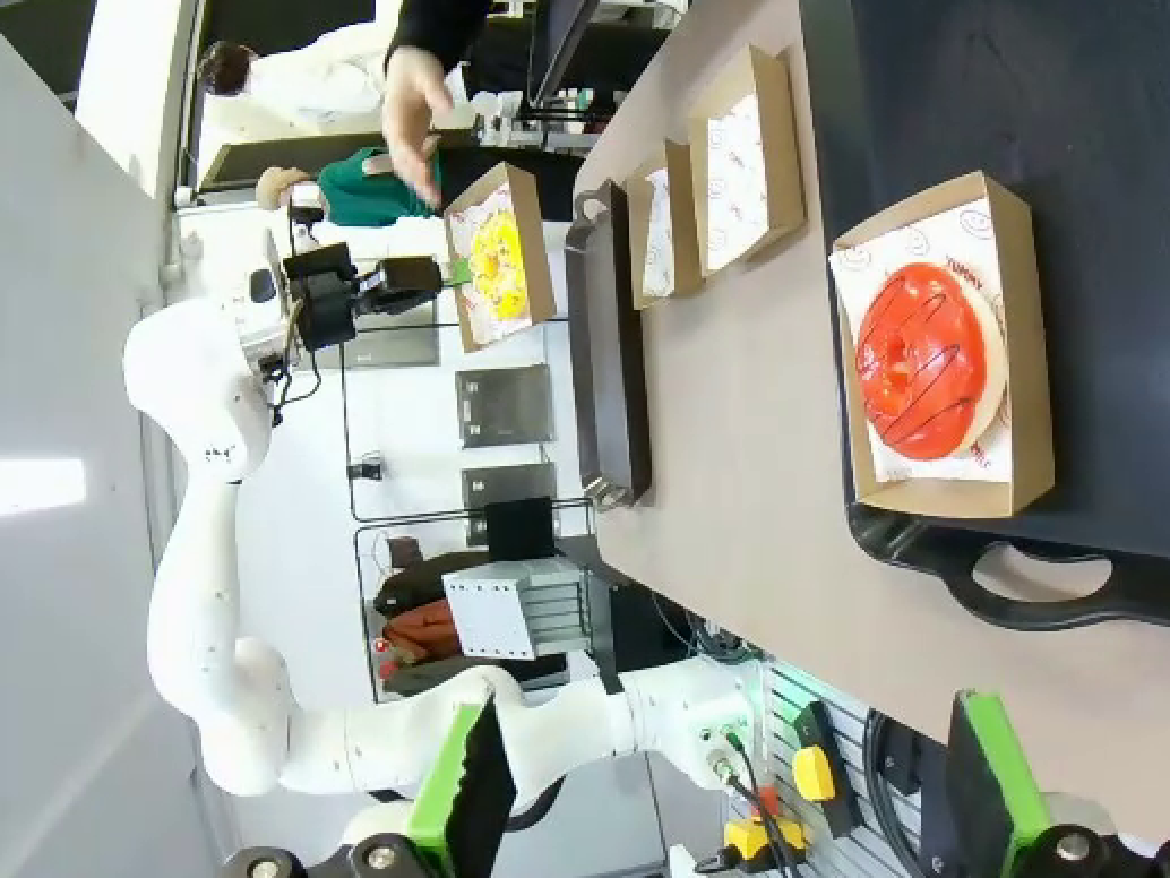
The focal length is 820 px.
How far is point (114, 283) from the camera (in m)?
2.972
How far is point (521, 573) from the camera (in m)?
2.196
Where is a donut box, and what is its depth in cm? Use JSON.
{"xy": [935, 277], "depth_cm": 36.3}
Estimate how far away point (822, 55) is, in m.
0.445
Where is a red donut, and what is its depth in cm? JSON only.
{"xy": [928, 345], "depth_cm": 36.7}
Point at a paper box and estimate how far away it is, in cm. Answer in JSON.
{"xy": [729, 136], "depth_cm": 60.6}
